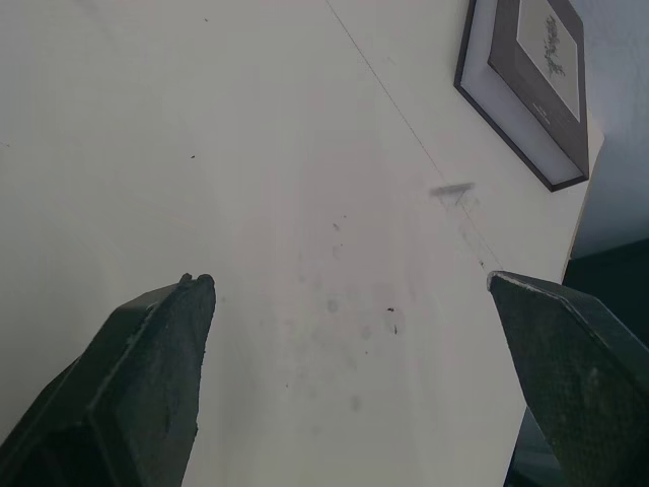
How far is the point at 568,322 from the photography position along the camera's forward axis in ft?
0.230

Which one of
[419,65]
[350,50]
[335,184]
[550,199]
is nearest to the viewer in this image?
[335,184]

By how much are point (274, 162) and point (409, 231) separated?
88 millimetres

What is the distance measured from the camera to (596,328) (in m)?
0.066

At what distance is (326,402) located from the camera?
16.2 centimetres

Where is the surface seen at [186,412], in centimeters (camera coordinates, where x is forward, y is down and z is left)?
(7.9, 3.3, 2.8)

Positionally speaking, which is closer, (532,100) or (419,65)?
(419,65)

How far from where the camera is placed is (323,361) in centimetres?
16.8

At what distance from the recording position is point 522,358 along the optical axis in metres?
0.087

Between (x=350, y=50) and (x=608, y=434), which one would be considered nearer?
(x=608, y=434)

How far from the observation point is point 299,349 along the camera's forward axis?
0.532ft

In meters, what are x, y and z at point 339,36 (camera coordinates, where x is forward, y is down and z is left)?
(0.235, -0.123, -0.008)

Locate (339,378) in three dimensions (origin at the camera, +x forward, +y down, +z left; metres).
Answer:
(0.170, 0.057, -0.006)

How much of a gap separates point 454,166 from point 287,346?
18.1cm

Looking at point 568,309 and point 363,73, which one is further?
point 363,73

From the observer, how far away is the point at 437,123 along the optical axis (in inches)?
10.93

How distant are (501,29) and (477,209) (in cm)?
19.4

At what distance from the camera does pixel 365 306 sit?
191 millimetres

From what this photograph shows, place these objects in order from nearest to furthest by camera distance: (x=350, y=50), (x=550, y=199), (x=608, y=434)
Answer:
(x=608, y=434), (x=350, y=50), (x=550, y=199)

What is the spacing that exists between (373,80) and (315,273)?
13.4cm

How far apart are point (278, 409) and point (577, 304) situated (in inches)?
4.35

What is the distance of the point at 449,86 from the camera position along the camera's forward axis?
30.4 cm

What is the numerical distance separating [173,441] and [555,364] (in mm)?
71
